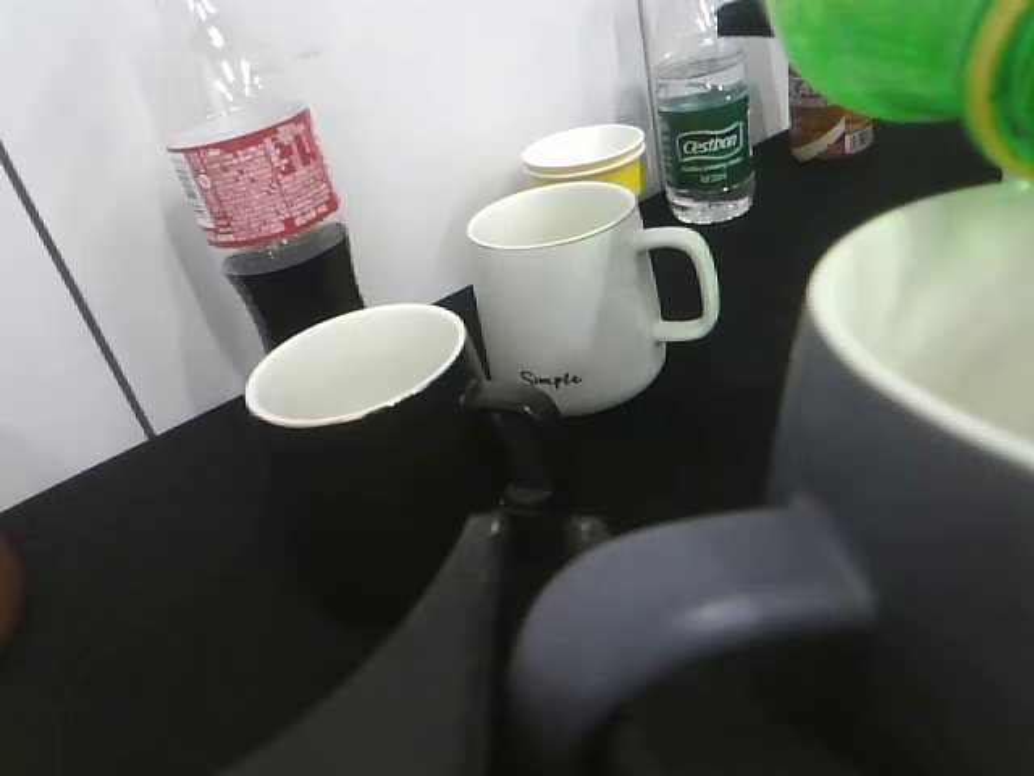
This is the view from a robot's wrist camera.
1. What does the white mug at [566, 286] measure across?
roughly 109 mm
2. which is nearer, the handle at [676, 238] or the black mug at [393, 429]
the black mug
